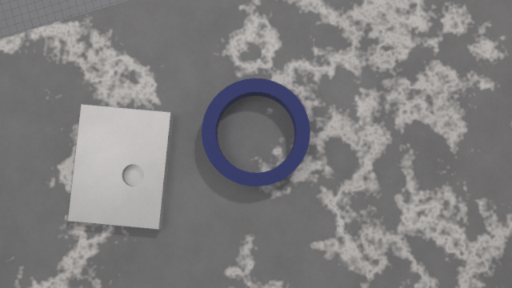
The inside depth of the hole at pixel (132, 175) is 8 millimetres.
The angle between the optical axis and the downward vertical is 4 degrees.
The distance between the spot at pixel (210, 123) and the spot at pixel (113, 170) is 103 millimetres.
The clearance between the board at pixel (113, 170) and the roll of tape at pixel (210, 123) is 32 millimetres.
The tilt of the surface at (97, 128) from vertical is 90 degrees.
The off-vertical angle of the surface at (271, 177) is 90 degrees.
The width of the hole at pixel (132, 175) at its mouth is 21 millimetres.
